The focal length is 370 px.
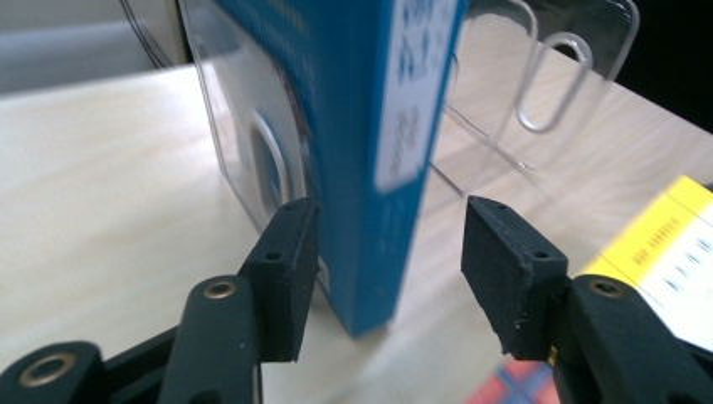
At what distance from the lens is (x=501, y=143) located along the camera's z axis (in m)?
0.363

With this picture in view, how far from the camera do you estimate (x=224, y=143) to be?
0.967 feet

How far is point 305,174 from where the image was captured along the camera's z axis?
14.9cm

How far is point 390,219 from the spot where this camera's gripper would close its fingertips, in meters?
0.027

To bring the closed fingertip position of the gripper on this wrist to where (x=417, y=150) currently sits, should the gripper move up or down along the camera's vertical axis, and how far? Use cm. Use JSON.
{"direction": "up", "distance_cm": 2.5}

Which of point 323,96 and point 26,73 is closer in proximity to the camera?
point 323,96

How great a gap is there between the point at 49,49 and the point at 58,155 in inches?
47.75

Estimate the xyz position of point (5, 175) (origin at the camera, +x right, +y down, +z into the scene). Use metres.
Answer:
(-0.237, -0.018, 0.244)

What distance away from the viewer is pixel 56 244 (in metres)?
0.218

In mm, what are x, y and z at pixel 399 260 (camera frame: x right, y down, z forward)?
(19, 26, 166)

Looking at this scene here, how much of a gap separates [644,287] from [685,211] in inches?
2.49

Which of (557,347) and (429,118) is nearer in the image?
(557,347)

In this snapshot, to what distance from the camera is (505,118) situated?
0.395 metres

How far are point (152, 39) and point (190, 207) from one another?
1309 mm

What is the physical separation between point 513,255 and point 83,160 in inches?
11.91

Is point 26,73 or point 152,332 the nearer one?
point 152,332

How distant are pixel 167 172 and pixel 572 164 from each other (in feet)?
1.203

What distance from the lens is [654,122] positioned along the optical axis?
1.470ft

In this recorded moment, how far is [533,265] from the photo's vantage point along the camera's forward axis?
0.226ft

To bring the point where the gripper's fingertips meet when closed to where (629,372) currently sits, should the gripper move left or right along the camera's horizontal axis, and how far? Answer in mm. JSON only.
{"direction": "right", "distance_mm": 27}

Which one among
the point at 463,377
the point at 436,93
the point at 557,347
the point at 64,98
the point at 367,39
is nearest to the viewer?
the point at 557,347

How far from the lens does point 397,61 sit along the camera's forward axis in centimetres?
9.7

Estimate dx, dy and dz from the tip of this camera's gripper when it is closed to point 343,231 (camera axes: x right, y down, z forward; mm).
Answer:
(-15, 4, 32)

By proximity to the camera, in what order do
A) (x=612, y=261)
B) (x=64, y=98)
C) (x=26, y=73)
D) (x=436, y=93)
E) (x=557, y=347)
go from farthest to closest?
1. (x=26, y=73)
2. (x=64, y=98)
3. (x=612, y=261)
4. (x=436, y=93)
5. (x=557, y=347)

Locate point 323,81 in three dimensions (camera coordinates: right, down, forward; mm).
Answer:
(-10, -37, 110)

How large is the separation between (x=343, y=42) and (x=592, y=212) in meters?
0.306

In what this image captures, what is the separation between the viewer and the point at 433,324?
0.223 m
